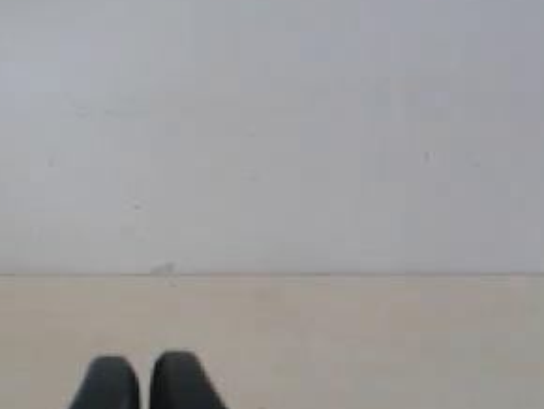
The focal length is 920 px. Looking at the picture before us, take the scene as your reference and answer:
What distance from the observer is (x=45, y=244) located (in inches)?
29.64

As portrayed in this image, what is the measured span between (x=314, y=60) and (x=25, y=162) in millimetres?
243

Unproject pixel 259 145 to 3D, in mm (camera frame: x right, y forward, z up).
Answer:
(-9, 676, 43)

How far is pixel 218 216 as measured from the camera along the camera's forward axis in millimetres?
716

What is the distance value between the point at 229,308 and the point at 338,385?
121 mm

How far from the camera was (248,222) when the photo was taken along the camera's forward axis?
71.6 cm

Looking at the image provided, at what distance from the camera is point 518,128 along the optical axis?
0.64 metres

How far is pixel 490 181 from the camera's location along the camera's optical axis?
0.67 meters

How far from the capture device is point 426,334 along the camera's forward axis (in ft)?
2.17

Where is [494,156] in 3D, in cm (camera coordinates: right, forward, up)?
(14.9, 65.8, 3.3)

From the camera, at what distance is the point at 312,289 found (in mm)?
724

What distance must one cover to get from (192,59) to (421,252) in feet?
0.74

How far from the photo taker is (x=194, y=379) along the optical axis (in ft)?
0.36

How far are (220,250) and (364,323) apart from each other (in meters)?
0.13

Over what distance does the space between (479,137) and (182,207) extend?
0.729ft

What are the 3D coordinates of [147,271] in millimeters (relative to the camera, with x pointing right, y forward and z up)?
(-102, 755, -55)

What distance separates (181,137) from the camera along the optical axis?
679 millimetres

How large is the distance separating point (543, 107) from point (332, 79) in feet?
0.44
